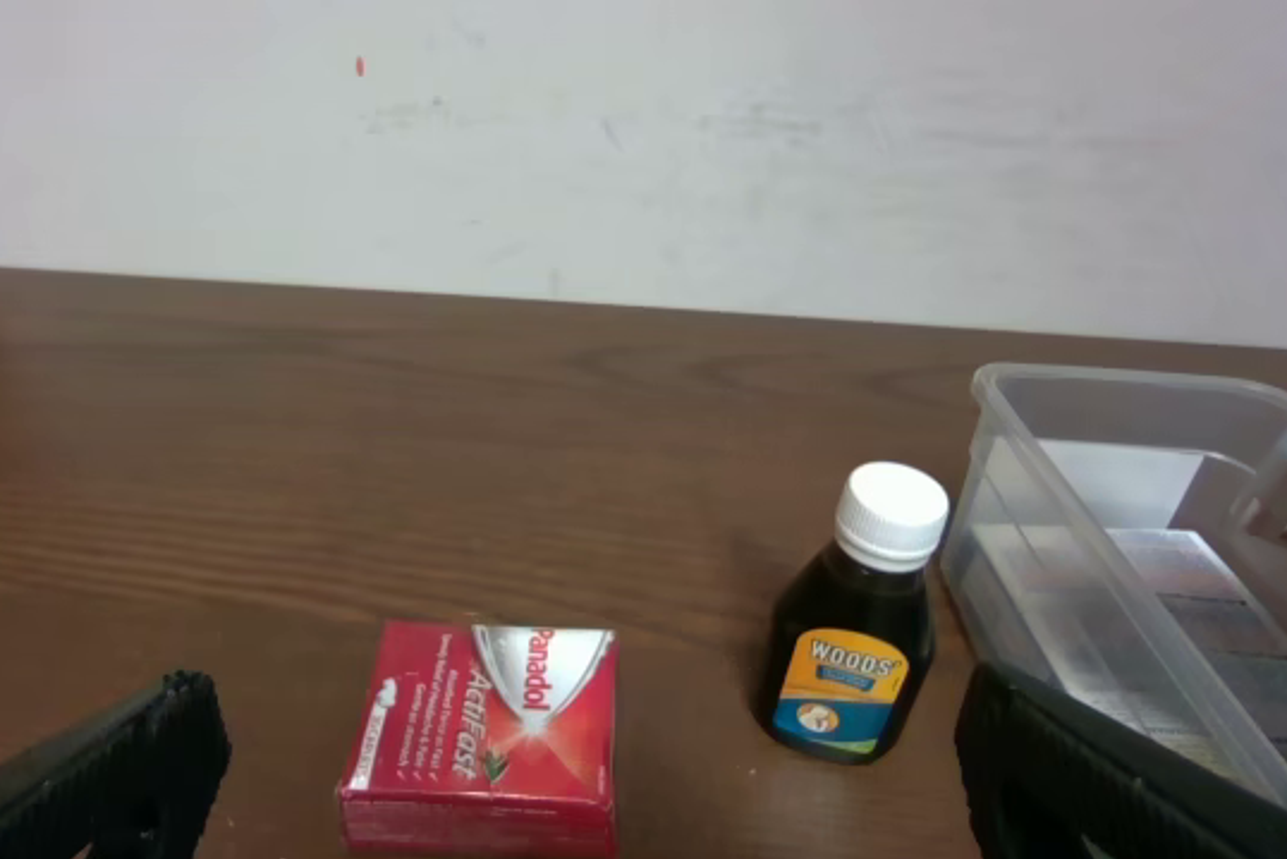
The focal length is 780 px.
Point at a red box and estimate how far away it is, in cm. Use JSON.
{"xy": [479, 776], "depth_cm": 23.8}
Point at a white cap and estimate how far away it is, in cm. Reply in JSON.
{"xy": [893, 506], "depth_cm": 22.9}
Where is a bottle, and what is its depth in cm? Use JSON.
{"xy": [850, 635], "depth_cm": 24.6}
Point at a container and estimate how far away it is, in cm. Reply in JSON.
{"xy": [1123, 589], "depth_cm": 25.2}
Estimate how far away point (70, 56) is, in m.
0.558
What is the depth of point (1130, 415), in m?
0.344
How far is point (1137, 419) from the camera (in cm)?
34.5
